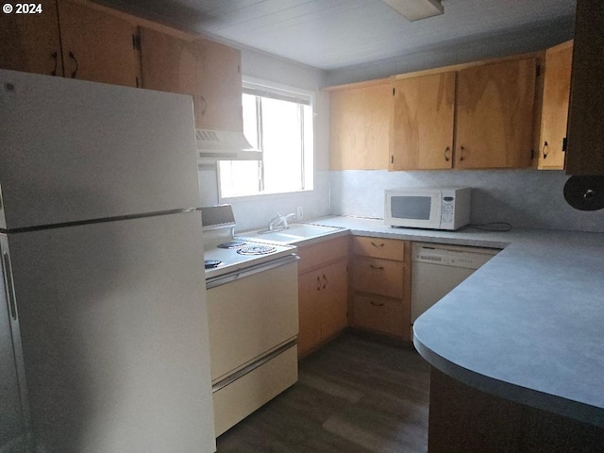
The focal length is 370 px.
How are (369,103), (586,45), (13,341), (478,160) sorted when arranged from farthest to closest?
(369,103), (478,160), (13,341), (586,45)

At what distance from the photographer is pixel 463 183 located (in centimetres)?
317

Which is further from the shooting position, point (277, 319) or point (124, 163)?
point (277, 319)

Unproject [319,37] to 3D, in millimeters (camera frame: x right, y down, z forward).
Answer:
(124, -1339, 2650)

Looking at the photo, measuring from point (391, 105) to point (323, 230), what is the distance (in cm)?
121

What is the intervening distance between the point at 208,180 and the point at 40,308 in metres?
1.57

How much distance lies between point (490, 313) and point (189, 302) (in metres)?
1.21

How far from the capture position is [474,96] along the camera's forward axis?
2768 millimetres

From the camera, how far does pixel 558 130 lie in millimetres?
2383

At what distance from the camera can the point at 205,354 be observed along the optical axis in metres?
1.79

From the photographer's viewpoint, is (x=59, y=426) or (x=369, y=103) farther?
(x=369, y=103)

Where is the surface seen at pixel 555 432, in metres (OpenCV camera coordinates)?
(0.62, 0.51, 0.92)

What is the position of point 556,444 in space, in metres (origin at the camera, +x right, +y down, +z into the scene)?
(0.62, 0.53, 0.92)

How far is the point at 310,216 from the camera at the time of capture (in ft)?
12.0

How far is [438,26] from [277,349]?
2398 mm

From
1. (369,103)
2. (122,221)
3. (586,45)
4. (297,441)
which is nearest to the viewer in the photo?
(586,45)

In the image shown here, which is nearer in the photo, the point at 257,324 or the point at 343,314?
the point at 257,324

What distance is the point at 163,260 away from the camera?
1.57 m

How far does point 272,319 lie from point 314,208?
1.66 m

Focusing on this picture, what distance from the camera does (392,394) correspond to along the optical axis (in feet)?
7.82

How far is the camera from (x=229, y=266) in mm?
1968

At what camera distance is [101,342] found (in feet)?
4.48

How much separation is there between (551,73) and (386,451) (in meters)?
2.46
